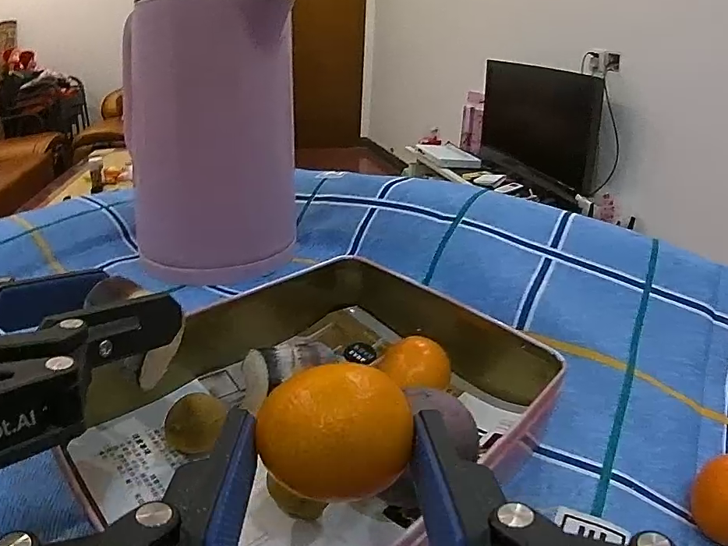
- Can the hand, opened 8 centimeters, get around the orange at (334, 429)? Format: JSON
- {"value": true}
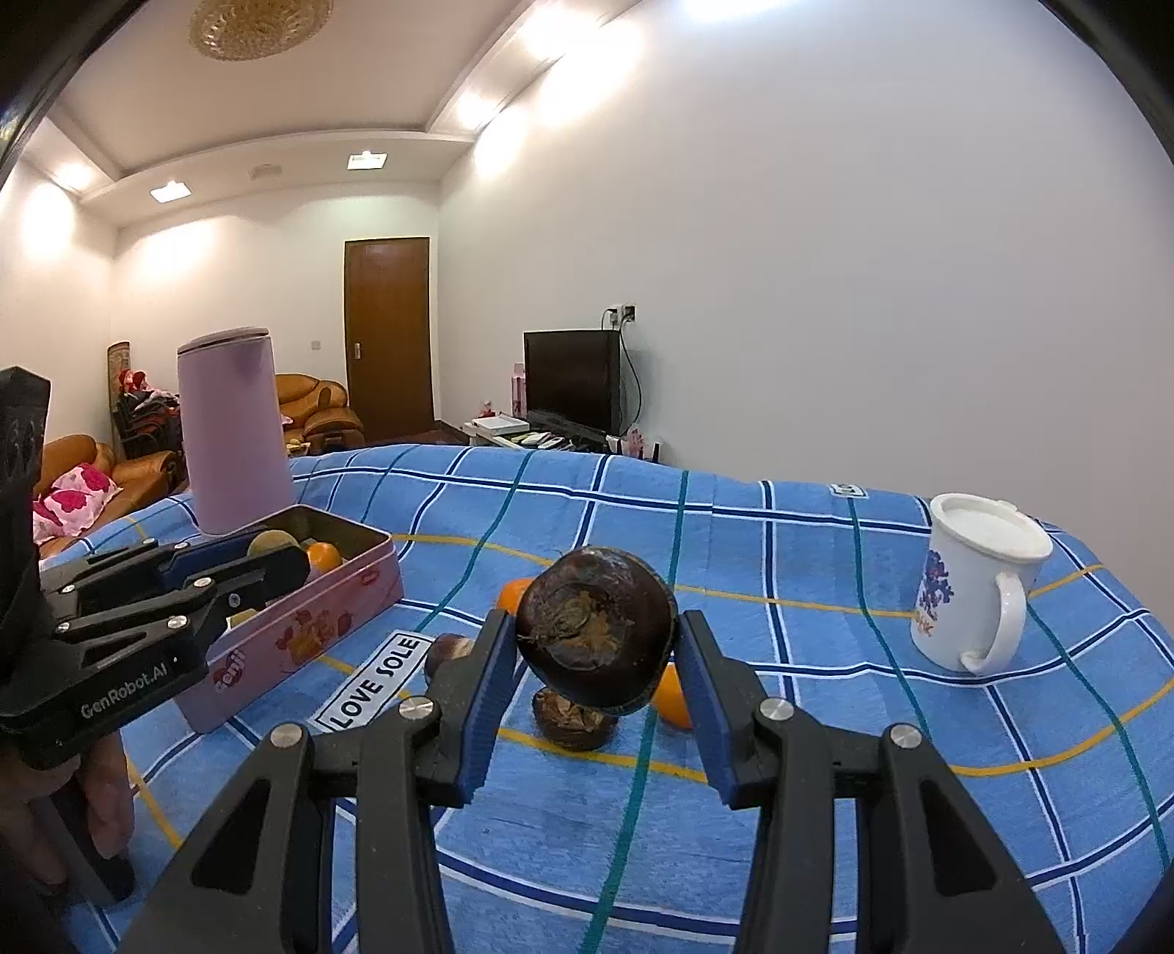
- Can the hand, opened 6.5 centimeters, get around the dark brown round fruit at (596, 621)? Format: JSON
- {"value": true}
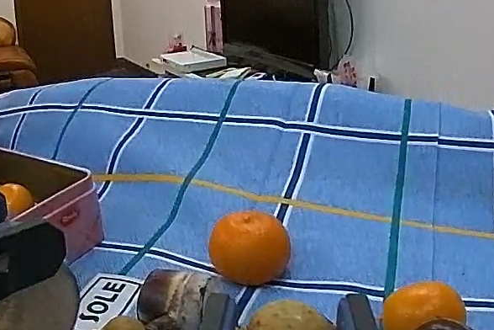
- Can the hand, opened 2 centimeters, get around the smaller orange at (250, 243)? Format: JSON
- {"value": false}
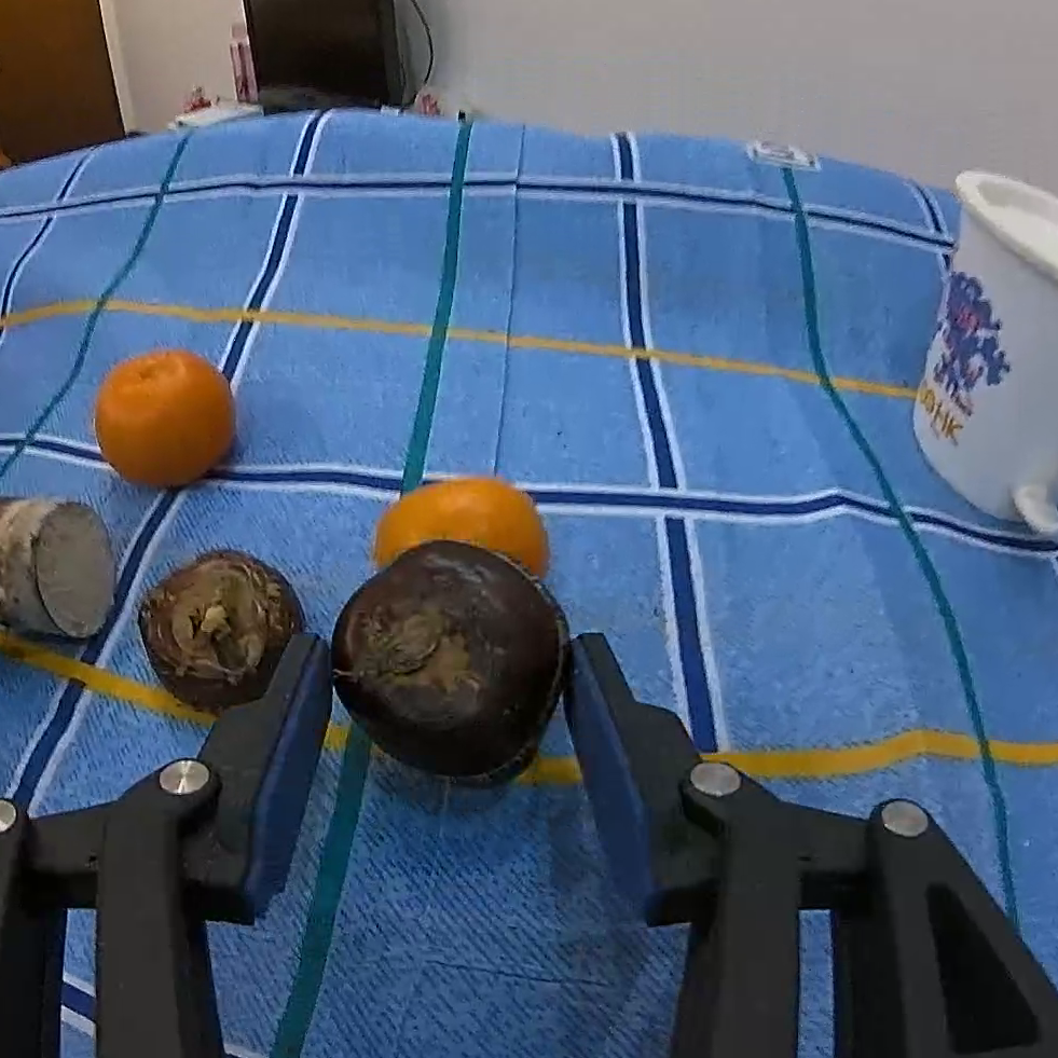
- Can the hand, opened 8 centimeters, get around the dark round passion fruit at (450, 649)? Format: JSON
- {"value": true}
